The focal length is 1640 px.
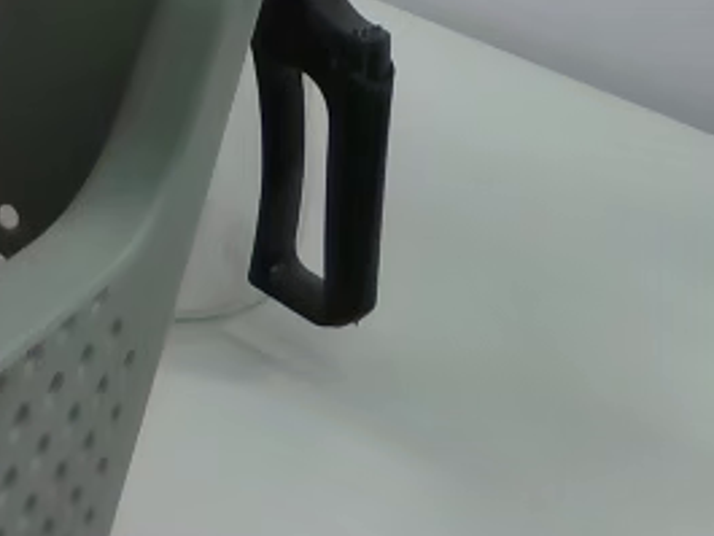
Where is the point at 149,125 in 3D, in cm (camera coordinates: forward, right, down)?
(20.9, -2.6, -1.8)

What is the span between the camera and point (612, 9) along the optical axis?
86.6cm

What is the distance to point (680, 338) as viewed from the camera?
24.05 inches

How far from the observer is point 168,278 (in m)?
0.26

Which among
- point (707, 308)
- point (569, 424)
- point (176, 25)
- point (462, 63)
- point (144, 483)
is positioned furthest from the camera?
point (462, 63)

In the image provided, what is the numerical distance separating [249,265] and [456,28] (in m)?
0.42

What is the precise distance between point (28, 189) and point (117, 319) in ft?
0.25

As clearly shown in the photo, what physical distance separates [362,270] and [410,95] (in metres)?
0.29

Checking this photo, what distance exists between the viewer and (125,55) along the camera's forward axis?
0.29 m

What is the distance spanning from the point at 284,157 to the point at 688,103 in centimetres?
43.0

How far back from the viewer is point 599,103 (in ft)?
2.73

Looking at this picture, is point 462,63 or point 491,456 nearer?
point 491,456

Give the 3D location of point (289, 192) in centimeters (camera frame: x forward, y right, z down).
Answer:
(49.9, -2.0, -2.3)

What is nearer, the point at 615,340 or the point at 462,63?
the point at 615,340

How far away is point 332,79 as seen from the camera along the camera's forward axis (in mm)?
470

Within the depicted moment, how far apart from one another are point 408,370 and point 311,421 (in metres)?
0.05

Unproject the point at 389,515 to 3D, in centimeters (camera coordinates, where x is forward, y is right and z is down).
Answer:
(45.2, 0.9, 6.9)

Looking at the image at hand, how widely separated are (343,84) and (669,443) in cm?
16.7

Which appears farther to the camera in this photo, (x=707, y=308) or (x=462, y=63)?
(x=462, y=63)

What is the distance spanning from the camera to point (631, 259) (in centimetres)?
66.4

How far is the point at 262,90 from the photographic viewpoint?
49.2 cm

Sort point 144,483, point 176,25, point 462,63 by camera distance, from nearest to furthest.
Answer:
1. point 176,25
2. point 144,483
3. point 462,63

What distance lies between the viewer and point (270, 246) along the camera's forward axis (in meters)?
0.50
